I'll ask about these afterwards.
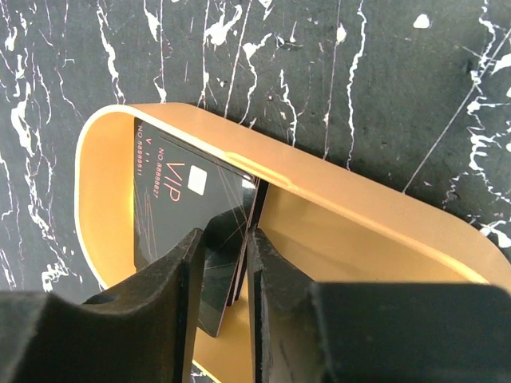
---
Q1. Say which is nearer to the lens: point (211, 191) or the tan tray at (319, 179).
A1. the tan tray at (319, 179)

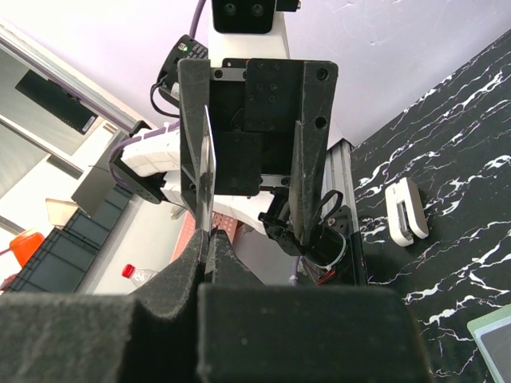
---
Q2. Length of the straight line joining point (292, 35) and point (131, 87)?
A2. 14.5 inches

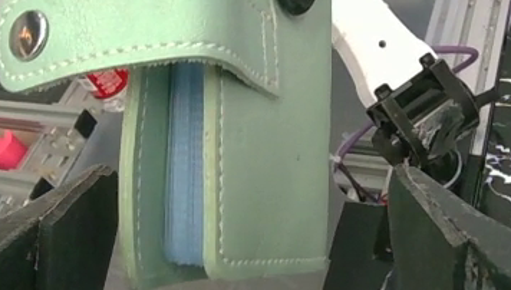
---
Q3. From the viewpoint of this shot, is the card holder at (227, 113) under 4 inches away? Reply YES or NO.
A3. NO

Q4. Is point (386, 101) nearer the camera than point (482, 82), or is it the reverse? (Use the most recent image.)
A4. point (386, 101)

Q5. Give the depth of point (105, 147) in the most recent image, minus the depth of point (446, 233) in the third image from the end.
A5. 28.3 inches

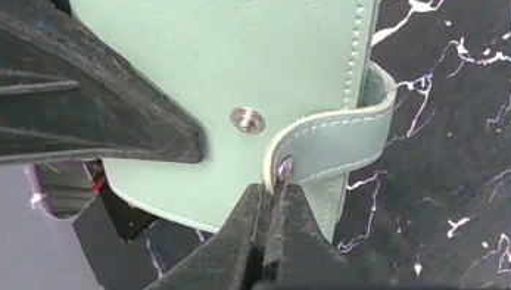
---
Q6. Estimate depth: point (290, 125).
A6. 5.9 inches

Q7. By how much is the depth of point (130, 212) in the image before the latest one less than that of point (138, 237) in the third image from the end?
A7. 99.7 inches

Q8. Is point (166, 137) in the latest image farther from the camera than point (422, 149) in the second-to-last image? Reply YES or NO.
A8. NO

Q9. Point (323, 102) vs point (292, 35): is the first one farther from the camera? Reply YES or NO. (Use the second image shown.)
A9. NO

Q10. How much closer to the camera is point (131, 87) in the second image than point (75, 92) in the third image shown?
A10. 6.1 inches

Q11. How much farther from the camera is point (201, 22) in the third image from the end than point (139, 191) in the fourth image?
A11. 17.9 inches

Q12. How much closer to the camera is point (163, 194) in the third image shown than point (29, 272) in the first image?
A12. 8.2 inches

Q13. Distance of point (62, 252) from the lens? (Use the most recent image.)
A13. 22.2 inches

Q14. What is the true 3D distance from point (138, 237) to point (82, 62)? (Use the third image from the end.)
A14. 82.6 inches

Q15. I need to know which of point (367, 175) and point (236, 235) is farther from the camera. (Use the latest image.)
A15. point (367, 175)

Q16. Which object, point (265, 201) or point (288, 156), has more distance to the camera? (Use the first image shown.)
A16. point (265, 201)

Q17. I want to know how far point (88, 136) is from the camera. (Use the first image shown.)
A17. 6.1 inches

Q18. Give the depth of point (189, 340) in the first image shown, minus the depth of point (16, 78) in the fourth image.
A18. -2.4 inches

